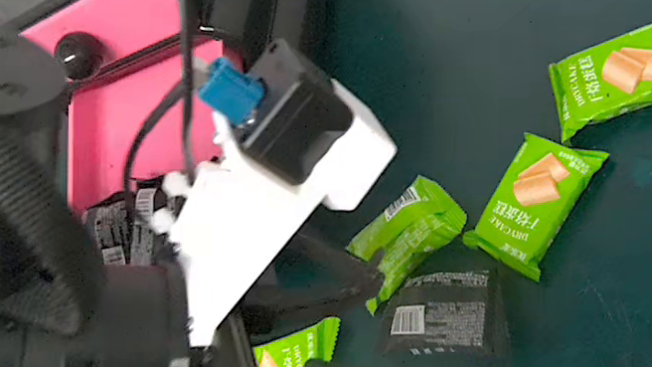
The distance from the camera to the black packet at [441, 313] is 15.0 inches.
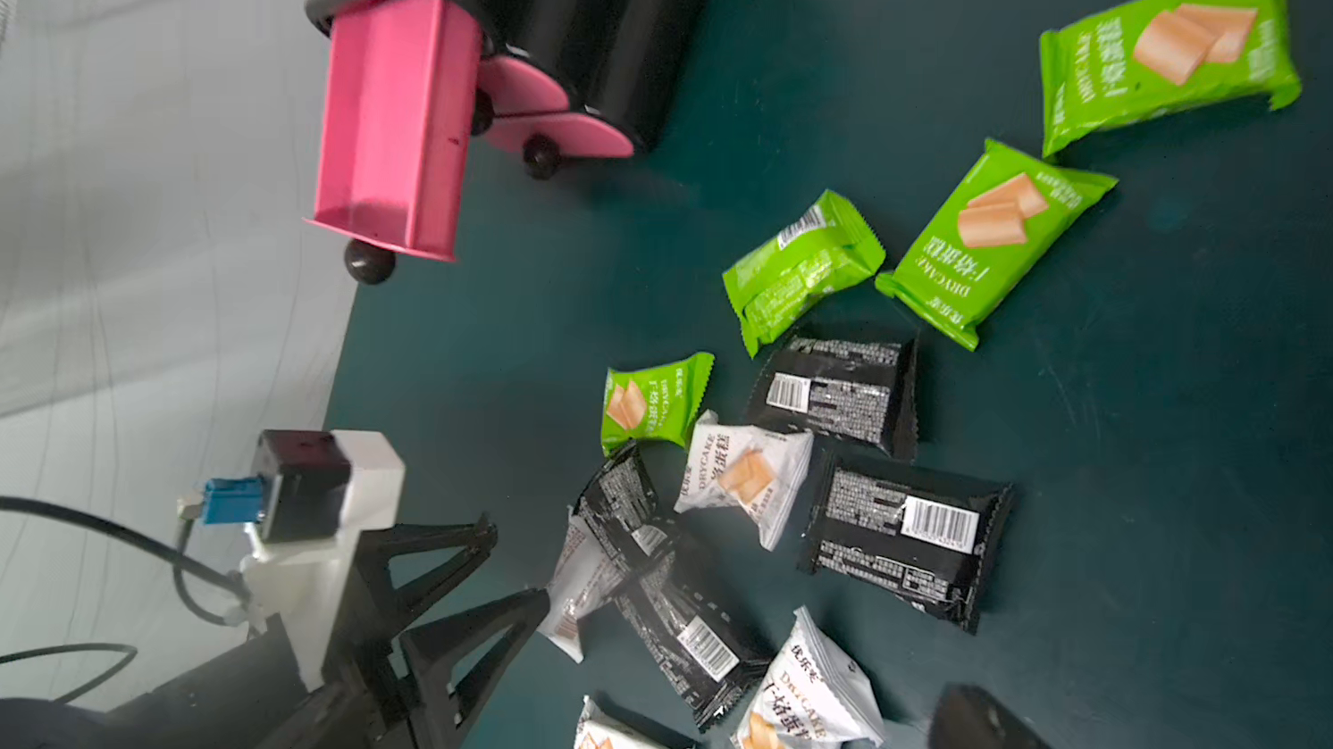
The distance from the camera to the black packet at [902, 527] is 9.9 inches.
